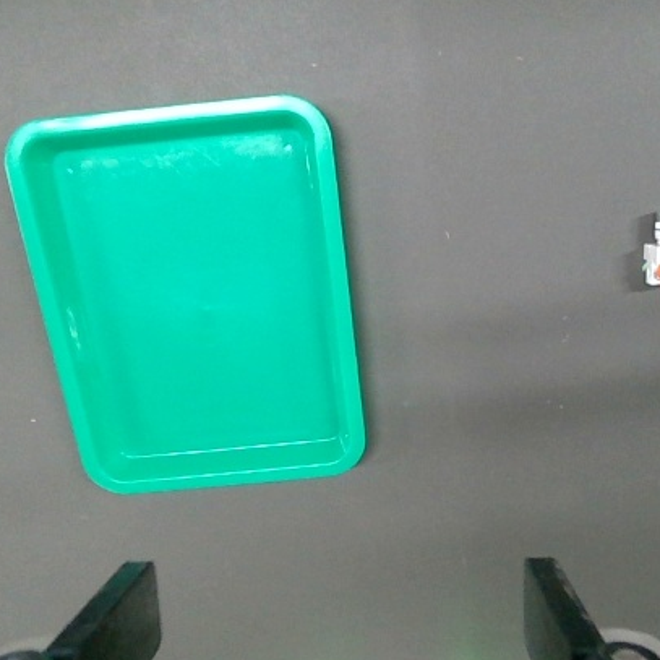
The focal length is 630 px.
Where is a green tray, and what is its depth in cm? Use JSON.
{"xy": [180, 227], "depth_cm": 54.4}
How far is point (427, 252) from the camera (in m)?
0.554
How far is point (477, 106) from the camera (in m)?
0.519
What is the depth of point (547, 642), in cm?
13.0
